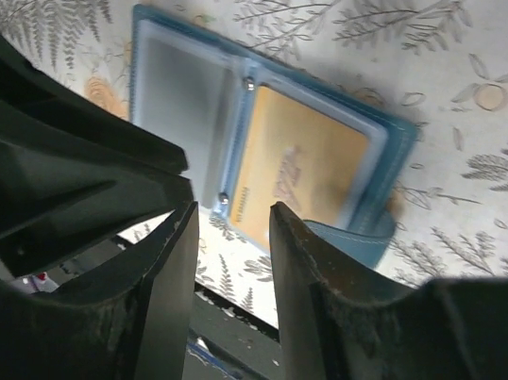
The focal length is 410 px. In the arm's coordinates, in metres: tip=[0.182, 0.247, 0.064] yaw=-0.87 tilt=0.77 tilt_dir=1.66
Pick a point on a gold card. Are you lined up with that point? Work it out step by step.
Gold card: at (305, 150)
Where the gripper would land if it went straight down: (300, 162)
Offset right in the image: about 0.002 m
Offset up in the image: about 0.007 m
Image right, in the arm's axes = (cos(yaw), sin(yaw)) = (cos(-0.87), sin(-0.87)) = (0.645, -0.764)
Image up, in the arm's axes = (-sin(yaw), cos(yaw)) = (0.764, 0.645)
Move = offset right * image right + offset up * image up = 0.002 * (0.645, -0.764) + 0.007 * (0.764, 0.645) = (0.007, 0.003) m
Goal = tip + move = (0.182, 0.247) + (0.007, 0.003) = (0.189, 0.250) m
Distance to move = sqrt(0.007^2 + 0.003^2) = 0.008 m
Lined up (within 0.02 m)? 0.008 < 0.02, so yes
